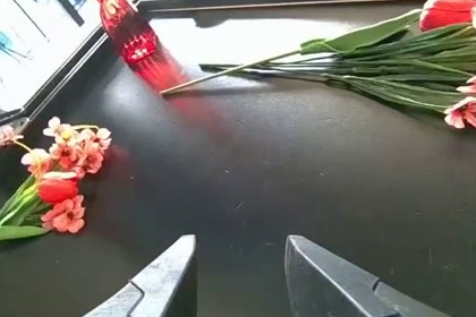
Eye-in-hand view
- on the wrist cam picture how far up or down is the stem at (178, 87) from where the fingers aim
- According to the wrist camera, the stem at (178, 87) sits relative to the claw's center line at 0.011 metres up.
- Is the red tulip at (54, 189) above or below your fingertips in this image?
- The red tulip at (54, 189) appears above the fingertips in the image.
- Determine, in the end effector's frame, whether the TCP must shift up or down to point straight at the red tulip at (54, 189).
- In the tool frame, pointing straight at the red tulip at (54, 189) requires the gripper to move down.
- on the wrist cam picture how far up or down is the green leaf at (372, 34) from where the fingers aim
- According to the wrist camera, the green leaf at (372, 34) sits relative to the claw's center line at 0.069 metres up.
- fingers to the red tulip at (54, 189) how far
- The red tulip at (54, 189) lies roughly 0.352 metres from the fingertips.
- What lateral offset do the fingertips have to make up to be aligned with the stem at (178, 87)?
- The horizontal offset in the image from the tool tip to the stem at (178, 87) is 0.057 metres to the left.
